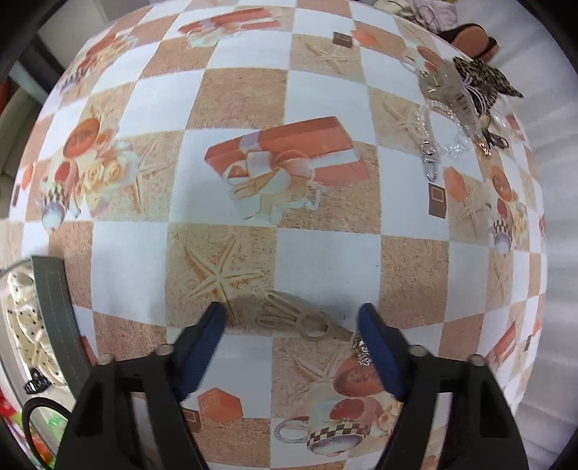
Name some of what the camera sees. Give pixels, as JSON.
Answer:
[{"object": "polka-dot bow", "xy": [25, 325]}]

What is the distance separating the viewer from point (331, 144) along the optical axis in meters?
0.135

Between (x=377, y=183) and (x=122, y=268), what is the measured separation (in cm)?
17.8

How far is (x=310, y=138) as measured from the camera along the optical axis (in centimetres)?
13.4

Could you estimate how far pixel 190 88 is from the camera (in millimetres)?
125

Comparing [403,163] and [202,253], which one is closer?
[202,253]

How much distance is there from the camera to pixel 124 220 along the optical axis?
4.55 inches

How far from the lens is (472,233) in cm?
14.9

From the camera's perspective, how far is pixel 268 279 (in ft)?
0.412

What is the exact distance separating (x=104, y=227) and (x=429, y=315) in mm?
242

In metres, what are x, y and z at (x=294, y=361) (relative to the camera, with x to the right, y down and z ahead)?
(0.002, 0.070, 0.124)

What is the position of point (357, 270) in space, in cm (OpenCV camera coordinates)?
(4.0, 1.4, 13.3)

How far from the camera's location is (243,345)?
0.121m

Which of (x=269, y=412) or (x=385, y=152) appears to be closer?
(x=269, y=412)

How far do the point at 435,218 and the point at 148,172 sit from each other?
20.6 centimetres

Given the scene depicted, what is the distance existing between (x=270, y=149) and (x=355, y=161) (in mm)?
57

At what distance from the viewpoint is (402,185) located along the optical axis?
0.462ft
